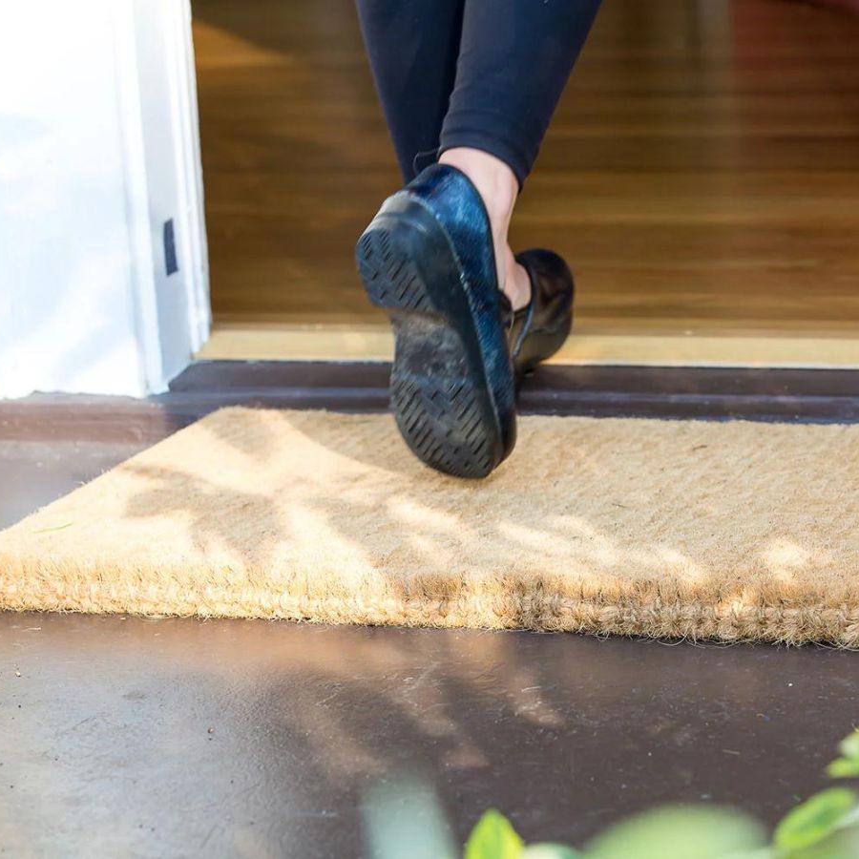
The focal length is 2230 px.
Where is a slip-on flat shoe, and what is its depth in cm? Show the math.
Location: (444, 322)
Edge pixels: (419, 176), (470, 475)
Apparent size = √((470 - 419)² + (475 - 176)²) = 303 px
Actual size ≈ 24.0 cm
Distance = focal length · actual size / apparent size = 2230 · 24.0 / 303 = 176.6 cm
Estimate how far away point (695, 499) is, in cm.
183.4
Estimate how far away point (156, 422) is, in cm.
216.5
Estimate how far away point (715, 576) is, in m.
1.650
